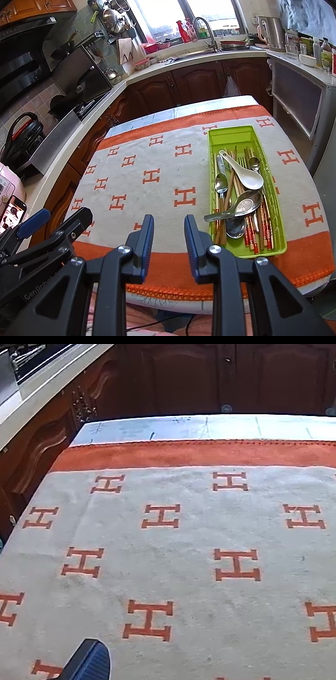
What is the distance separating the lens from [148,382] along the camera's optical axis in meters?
1.181

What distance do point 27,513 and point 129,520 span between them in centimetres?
16.2

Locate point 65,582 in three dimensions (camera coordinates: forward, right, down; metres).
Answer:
(0.383, -0.115, 0.075)

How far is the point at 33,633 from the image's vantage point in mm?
337

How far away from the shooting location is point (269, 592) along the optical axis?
336mm

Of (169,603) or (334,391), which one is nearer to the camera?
(169,603)

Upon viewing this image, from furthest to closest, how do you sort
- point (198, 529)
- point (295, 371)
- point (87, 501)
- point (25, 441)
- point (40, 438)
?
1. point (295, 371)
2. point (40, 438)
3. point (25, 441)
4. point (87, 501)
5. point (198, 529)

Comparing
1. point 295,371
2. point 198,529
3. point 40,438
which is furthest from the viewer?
point 295,371

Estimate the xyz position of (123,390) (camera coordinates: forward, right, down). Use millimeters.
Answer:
(1117, -153, -391)

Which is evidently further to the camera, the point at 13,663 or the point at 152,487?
the point at 152,487

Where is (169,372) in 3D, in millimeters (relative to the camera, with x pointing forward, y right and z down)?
(1145, -8, -466)

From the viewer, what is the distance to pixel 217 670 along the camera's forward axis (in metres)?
0.284

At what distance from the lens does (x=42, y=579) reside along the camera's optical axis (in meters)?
0.392

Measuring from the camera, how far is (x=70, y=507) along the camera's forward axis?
1.593ft

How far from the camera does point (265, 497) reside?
1.466 feet

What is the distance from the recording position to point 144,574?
1.238ft

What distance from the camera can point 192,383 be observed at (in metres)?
1.158

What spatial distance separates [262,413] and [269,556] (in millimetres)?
920

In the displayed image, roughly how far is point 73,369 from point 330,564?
0.672 m

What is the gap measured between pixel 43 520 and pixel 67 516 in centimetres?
3.5

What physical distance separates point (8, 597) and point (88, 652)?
31.8 cm

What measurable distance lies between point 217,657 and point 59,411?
0.634 metres

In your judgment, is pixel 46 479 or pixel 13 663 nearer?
pixel 13 663
